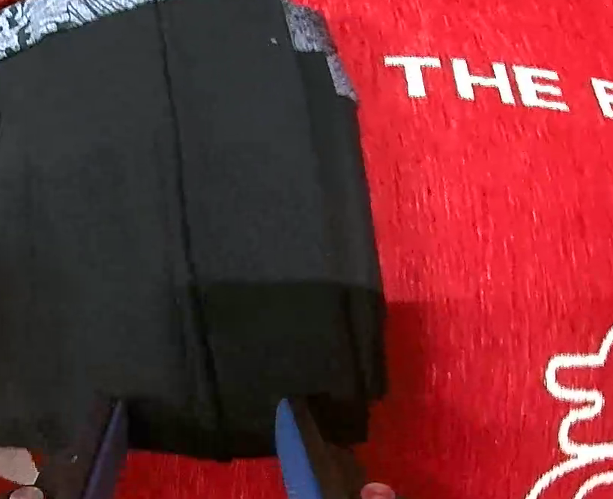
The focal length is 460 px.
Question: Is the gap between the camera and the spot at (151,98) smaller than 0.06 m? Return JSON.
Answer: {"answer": false}

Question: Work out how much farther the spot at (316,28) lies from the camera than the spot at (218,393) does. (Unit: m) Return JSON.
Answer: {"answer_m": 0.067}

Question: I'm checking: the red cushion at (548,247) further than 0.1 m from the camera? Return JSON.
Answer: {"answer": true}

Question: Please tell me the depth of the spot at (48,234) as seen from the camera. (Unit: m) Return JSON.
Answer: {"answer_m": 0.136}

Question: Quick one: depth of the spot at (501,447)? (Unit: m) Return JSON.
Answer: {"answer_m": 0.161}

